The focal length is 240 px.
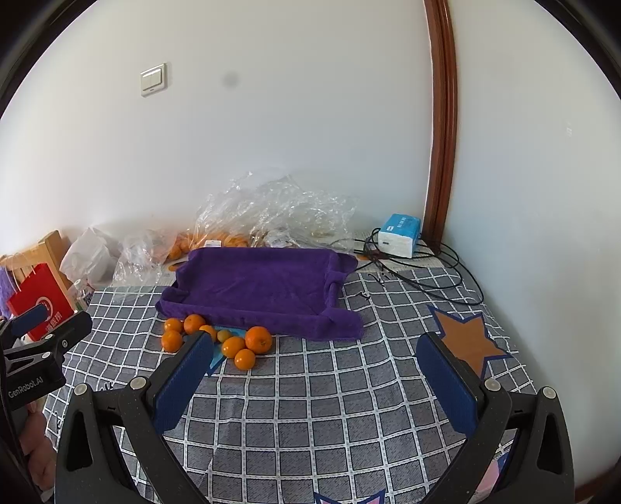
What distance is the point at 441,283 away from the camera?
468 millimetres

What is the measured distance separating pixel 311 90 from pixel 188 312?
57.9 cm

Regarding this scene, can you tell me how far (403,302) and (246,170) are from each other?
0.501 m

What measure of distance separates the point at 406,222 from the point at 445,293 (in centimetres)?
22.7

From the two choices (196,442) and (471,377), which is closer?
(471,377)

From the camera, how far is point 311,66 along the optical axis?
0.449m

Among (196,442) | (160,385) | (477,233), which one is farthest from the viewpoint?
(477,233)

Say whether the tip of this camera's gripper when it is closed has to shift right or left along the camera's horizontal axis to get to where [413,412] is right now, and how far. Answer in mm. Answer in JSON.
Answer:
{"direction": "right", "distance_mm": 125}

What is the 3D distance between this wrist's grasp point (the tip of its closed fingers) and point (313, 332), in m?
0.244

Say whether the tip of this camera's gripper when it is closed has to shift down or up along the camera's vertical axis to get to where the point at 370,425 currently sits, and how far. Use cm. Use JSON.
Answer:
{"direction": "down", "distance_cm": 16.3}

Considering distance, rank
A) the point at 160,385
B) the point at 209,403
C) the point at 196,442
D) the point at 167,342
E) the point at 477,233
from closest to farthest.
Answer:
1. the point at 160,385
2. the point at 196,442
3. the point at 209,403
4. the point at 167,342
5. the point at 477,233

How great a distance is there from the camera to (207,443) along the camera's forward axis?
0.216 meters

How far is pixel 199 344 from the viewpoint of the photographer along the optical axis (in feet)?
0.301

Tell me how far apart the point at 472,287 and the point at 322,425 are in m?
0.469

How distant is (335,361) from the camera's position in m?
0.330

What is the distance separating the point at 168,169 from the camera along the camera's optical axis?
0.552 metres

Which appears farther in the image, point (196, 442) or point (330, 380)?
point (330, 380)

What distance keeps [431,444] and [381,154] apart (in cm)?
64.7

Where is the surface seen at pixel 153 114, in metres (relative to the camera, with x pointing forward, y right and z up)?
(0.456, -0.453, 0.421)

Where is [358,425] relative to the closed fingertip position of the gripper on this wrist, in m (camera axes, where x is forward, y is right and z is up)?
(0.114, 0.053, -0.163)

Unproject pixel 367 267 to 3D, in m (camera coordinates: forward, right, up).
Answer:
(0.528, 0.119, -0.007)

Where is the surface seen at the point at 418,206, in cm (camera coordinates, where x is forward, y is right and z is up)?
(67.3, 32.1, 17.7)

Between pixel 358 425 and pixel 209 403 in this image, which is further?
pixel 209 403

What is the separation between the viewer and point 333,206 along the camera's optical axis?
541mm

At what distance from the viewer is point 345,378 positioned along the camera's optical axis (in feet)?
1.006

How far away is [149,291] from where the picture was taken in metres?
0.451

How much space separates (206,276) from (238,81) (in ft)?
1.623
